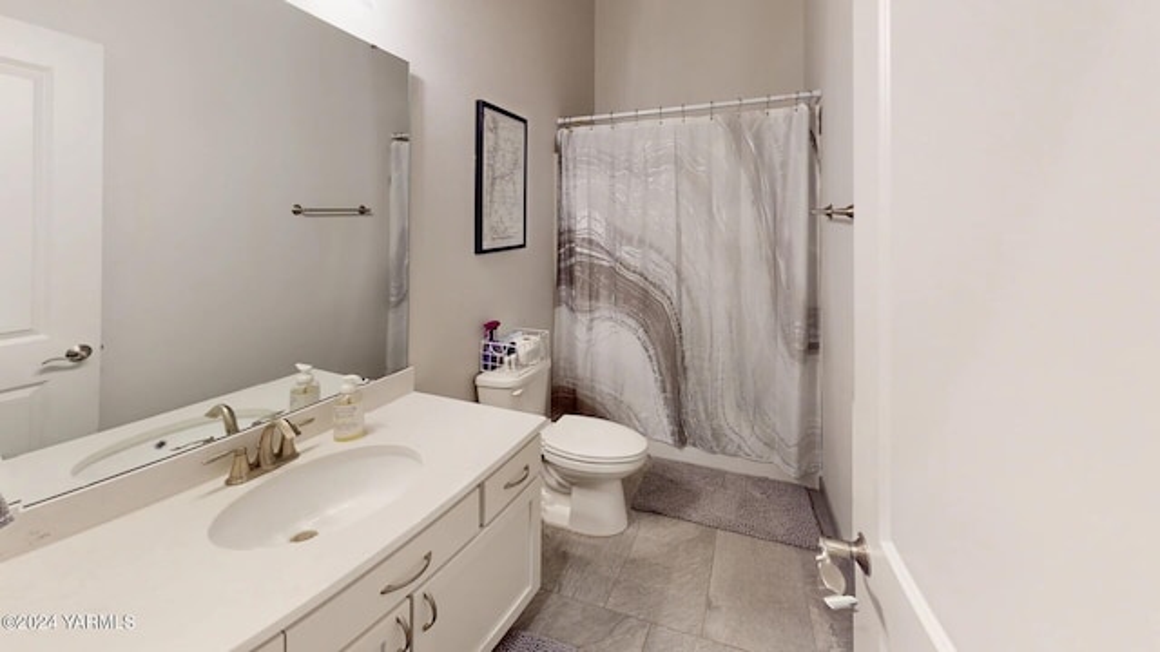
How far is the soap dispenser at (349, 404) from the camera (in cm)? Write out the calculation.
Edge pixels: (349, 375), (349, 441)
True size: about 18.3 cm
Size in pixels = 441 - 375 = 66 px
Focal length: about 490 px
Distance = focal length * true size / size in pixels = 490 * 18.3 / 66 = 135.9 cm
